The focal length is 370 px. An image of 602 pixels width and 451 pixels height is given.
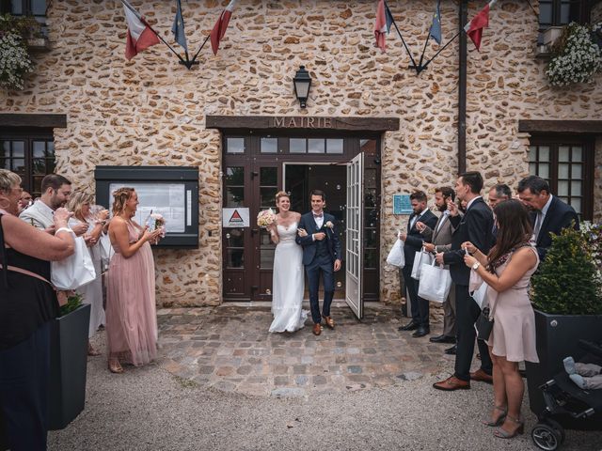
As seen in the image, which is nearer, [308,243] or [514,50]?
[308,243]

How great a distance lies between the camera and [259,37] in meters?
6.50

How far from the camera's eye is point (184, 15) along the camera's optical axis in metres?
6.47

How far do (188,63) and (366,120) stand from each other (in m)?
3.21

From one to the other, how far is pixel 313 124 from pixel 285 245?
240 cm

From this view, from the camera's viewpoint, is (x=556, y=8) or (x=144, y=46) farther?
(x=556, y=8)

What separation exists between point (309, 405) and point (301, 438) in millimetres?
501

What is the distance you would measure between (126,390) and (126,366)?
58 centimetres

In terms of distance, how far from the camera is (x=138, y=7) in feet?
21.1

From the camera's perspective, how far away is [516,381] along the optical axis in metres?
2.89

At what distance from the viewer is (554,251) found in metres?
2.99

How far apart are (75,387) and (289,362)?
2.20 metres

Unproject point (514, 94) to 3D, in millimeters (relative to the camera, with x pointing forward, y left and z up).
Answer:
(6566, -3763, 2307)

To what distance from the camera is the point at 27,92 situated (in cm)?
637

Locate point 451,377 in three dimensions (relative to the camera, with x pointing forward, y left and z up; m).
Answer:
(3.72, -1.50, -1.51)

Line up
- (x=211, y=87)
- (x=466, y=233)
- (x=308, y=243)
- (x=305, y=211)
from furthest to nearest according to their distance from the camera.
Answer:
(x=305, y=211)
(x=211, y=87)
(x=308, y=243)
(x=466, y=233)

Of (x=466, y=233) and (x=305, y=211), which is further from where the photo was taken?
(x=305, y=211)

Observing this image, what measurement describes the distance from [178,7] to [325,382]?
574cm

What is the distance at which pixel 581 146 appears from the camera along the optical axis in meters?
6.93

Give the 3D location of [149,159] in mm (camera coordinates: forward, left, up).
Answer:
(6512, 2649, 1156)

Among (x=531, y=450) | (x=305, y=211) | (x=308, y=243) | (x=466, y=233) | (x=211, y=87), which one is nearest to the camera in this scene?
(x=531, y=450)

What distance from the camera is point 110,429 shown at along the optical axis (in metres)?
3.05

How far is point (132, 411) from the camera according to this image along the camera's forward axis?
3332 mm
